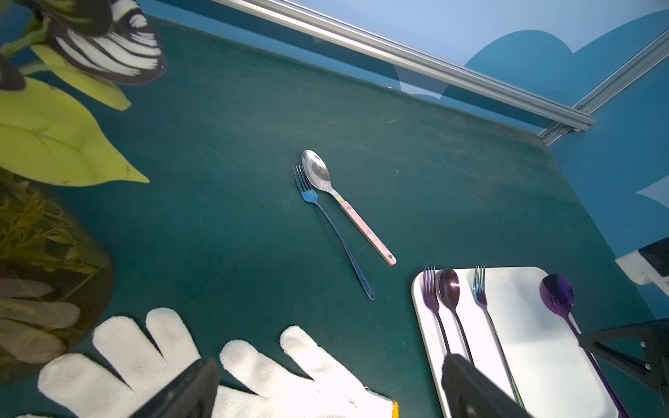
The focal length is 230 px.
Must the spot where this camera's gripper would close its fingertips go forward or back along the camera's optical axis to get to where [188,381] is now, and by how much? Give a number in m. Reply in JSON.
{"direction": "back", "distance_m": 0.018}

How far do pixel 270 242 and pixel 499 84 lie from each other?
68.9 centimetres

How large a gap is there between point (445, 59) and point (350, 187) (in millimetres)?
437

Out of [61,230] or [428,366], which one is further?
[428,366]

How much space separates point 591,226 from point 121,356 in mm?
895

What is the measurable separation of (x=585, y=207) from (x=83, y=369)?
1.008m

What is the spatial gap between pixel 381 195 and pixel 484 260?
8.15 inches

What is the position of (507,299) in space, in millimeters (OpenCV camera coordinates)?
(286, 116, 377)

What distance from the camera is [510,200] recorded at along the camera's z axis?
1.652 ft

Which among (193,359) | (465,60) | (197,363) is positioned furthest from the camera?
(465,60)

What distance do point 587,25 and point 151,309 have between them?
3.139ft

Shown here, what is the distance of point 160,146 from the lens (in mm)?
312

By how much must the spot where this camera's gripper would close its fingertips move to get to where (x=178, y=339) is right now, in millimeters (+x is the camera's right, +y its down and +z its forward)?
(-145, 54, 128)

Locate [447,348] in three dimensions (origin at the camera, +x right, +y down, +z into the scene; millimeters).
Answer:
(151, 152, 302)

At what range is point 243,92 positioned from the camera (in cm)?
40.2

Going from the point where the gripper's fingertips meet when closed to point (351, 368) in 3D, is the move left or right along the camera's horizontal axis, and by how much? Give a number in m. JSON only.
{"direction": "right", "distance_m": 0.024}

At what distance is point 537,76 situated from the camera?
24.39 inches

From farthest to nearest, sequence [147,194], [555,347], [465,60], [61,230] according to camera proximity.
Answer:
[465,60] → [555,347] → [147,194] → [61,230]

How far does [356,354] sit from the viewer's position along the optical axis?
27.3 cm

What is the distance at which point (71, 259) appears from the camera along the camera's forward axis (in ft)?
0.635

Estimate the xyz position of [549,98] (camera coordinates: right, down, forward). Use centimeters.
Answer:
(62.5, -33.3, 66.7)

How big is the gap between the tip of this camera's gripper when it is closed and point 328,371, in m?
0.183

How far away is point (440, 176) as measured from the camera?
468 mm

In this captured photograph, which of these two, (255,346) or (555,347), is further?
(555,347)

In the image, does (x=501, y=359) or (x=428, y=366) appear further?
(x=501, y=359)

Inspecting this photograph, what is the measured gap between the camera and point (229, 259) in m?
0.276

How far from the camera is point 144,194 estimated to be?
27.9cm
